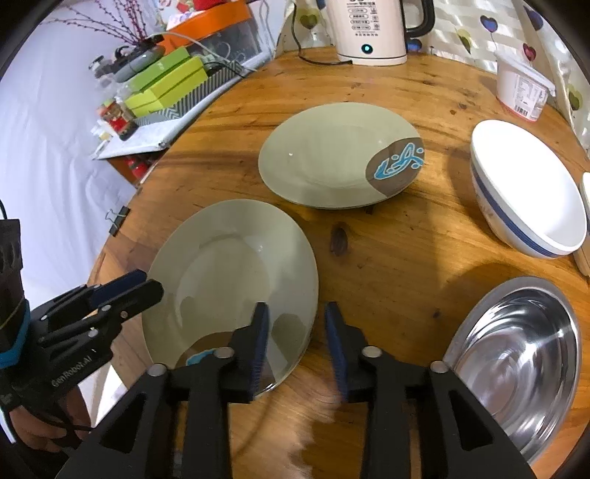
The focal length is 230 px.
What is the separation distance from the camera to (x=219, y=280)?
0.526ft

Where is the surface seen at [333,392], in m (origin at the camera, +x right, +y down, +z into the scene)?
(0.024, 0.087, 0.119)

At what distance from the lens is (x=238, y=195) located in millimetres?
212

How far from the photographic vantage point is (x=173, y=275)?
171 millimetres

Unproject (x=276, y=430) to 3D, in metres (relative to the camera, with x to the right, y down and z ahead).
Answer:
(-0.012, 0.118, 0.114)

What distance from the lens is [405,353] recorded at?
0.117 meters

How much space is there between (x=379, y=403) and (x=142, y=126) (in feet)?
2.545

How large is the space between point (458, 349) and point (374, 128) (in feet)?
0.653

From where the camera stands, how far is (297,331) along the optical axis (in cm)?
11.9

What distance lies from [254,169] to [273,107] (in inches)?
5.25

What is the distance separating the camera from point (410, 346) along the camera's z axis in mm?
118

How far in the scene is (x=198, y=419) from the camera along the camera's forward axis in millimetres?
45

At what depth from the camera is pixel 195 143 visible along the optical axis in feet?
0.970

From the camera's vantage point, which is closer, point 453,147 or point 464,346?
point 464,346

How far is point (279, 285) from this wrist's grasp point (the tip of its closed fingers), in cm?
2.1

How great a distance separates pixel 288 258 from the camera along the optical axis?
0.141 m

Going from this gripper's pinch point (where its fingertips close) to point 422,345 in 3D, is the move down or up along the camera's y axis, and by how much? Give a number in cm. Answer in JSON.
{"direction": "down", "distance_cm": 2.2}

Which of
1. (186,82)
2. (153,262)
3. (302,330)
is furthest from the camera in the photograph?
(186,82)

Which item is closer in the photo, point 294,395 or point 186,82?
point 294,395

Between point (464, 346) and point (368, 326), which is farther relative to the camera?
point (368, 326)

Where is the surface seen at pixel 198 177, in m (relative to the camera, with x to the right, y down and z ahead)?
(-0.116, -0.089, 0.248)

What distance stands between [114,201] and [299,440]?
1196 millimetres

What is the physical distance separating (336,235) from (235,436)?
16.6 centimetres

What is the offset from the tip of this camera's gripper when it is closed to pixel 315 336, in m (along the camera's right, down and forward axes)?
(0.012, 0.019, 0.009)

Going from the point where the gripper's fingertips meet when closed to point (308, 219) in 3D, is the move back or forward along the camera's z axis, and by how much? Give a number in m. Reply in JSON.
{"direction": "forward", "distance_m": 0.048}

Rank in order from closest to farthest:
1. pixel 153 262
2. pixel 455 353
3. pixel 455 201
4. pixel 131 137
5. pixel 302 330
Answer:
pixel 455 353, pixel 302 330, pixel 455 201, pixel 153 262, pixel 131 137

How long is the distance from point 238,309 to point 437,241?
14.8cm
